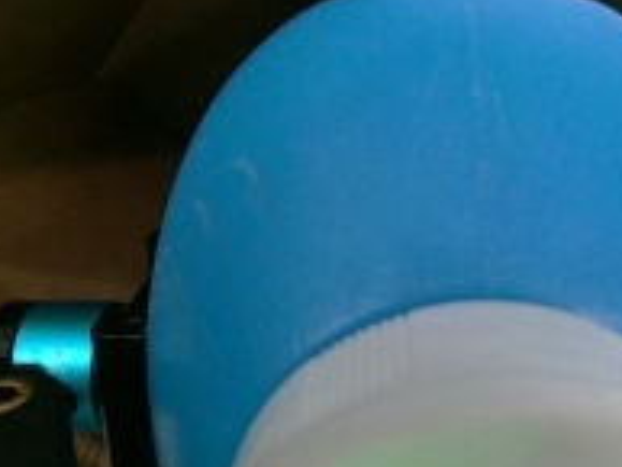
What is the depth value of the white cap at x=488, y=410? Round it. Roughly 6 centimeters.
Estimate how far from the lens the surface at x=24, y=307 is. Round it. Roughly 10 centimeters.
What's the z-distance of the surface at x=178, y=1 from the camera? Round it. Roughly 23 centimeters.
